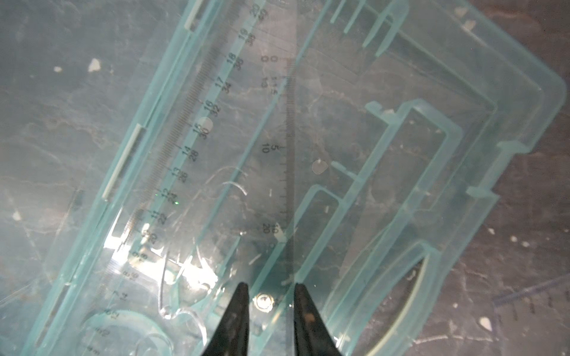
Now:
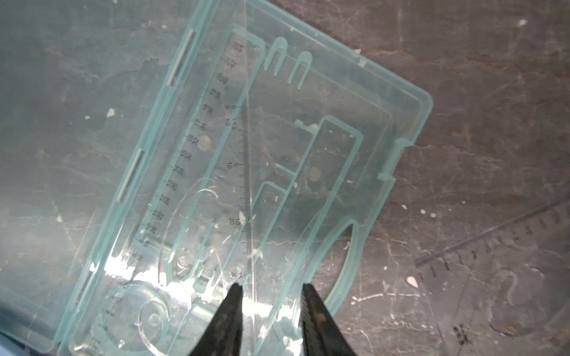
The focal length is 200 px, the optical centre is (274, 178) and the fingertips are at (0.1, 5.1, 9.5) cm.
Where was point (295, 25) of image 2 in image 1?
out of view
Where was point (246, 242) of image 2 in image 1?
[282, 263]
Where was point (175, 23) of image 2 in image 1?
out of view
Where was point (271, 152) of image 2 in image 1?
[327, 144]
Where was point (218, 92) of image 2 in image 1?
[258, 49]
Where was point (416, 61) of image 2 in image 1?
[542, 32]
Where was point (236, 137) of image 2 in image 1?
[279, 119]
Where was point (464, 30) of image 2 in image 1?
out of view
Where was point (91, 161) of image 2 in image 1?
[63, 137]
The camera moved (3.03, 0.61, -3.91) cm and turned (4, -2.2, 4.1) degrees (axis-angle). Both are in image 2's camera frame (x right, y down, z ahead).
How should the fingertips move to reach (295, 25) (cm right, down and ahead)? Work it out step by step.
Same point in image 1: out of view, so can't triangulate
Depth by eye ≈ 13.1 cm
Right of the camera ≈ 1.4 cm
Down from the camera ≈ -9.4 cm
Offset = (right, down, depth) - fingertips = (1.4, -9.4, 13.1) - (0.1, 5.1, 9.5) = (1.3, -14.5, 3.6) cm
Between the fingers? no
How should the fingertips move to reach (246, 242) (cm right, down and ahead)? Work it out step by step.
Same point in image 1: (282, 263)
Lens distortion: small
With the camera's turn undone = (282, 263) rotated by (-4, 2.2, -4.1) degrees = (297, 279)
Disparity in x = 297 - 246 = 51 px
Pixels from centre = 297 - 274 = 23 px
Depth = (focal length × move right - pixels from centre × move ahead) / disparity = (200 × 3.03 - 23 × (-3.91)) / 51 = (606 - (-89.93)) / 51 = 695.93 / 51 = 13.6 cm
Right of the camera ≈ -1.9 cm
Down from the camera ≈ 4.0 cm
Offset = (right, down, depth) - fingertips = (-1.9, 4.0, 13.6) - (0.1, 5.1, 9.5) = (-2.0, -1.1, 4.1) cm
Between the fingers? no
